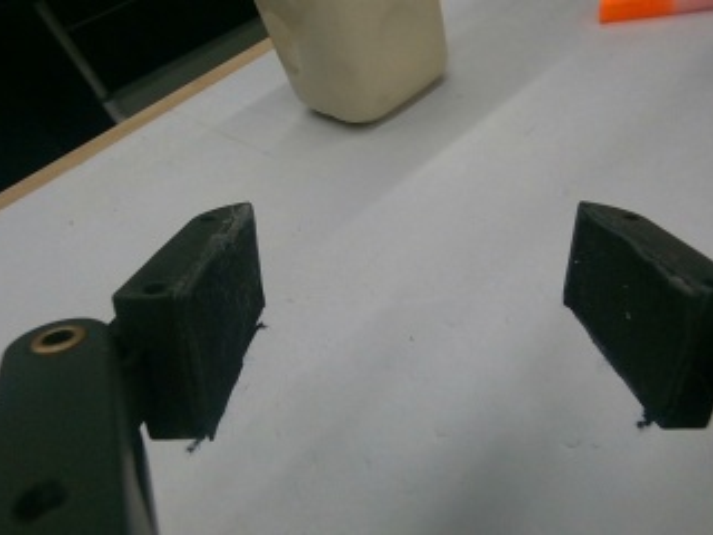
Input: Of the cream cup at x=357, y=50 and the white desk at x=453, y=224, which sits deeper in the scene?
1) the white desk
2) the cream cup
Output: 2)
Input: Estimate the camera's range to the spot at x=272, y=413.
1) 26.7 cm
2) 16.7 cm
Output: 2)
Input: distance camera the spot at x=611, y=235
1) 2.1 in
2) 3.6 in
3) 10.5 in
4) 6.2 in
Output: 2)
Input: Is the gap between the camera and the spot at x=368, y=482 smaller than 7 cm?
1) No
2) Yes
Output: 1)
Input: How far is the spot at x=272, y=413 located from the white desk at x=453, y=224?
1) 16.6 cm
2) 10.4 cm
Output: 2)
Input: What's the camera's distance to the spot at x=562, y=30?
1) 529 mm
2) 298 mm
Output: 2)
